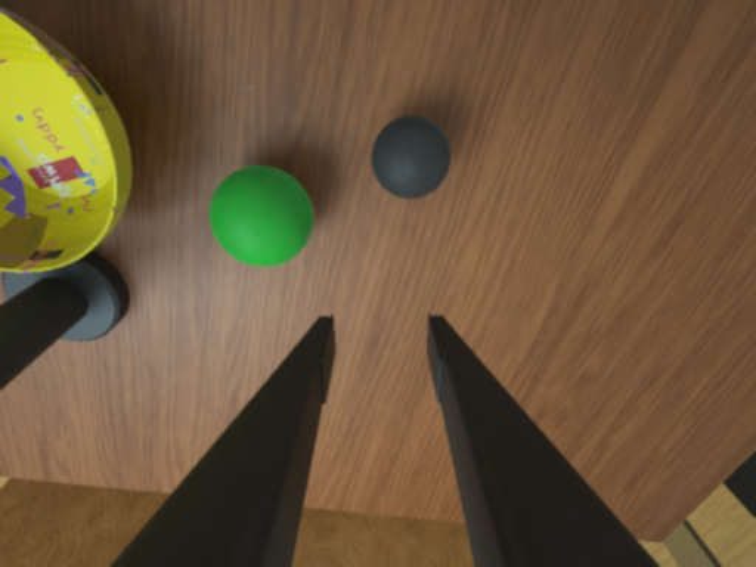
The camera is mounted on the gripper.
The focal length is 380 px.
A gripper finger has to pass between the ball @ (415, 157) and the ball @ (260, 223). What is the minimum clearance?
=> 2 inches
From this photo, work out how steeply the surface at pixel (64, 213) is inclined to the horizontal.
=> 50°
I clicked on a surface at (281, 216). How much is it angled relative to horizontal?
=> 37°
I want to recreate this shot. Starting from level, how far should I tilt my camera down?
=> 62°
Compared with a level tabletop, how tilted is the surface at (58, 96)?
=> 0°
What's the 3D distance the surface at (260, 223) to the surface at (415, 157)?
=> 4 inches
